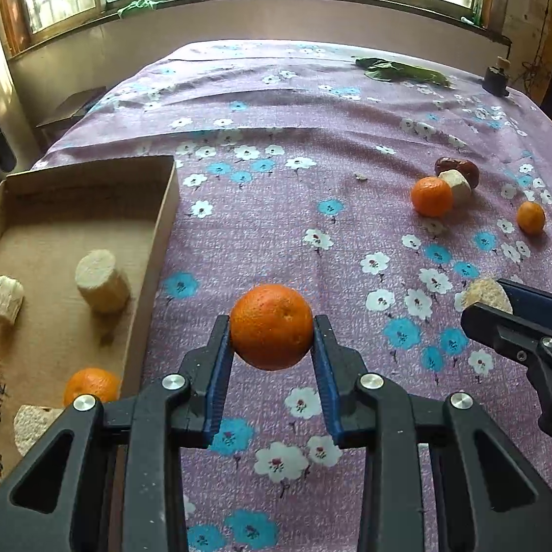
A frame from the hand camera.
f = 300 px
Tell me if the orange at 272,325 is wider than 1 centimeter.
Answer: yes
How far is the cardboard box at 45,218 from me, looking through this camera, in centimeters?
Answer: About 22.7 centimeters.
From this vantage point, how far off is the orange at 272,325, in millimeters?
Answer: 104 millimeters.
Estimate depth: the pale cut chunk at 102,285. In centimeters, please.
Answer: It's roughly 15.5 centimeters from the lens.
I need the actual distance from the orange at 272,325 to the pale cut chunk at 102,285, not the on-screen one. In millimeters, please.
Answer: About 111 millimeters, straight-line.
